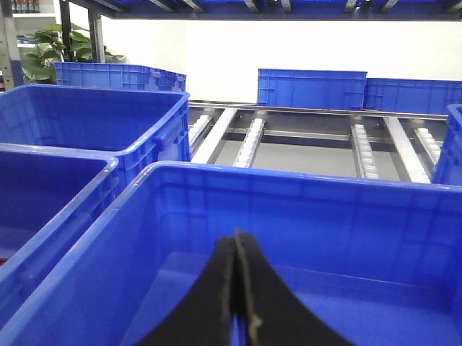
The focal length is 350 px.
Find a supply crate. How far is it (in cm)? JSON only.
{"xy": [283, 88], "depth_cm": 147.0}
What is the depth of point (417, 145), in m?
0.960
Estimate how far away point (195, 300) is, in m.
0.077
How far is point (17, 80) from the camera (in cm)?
150.3
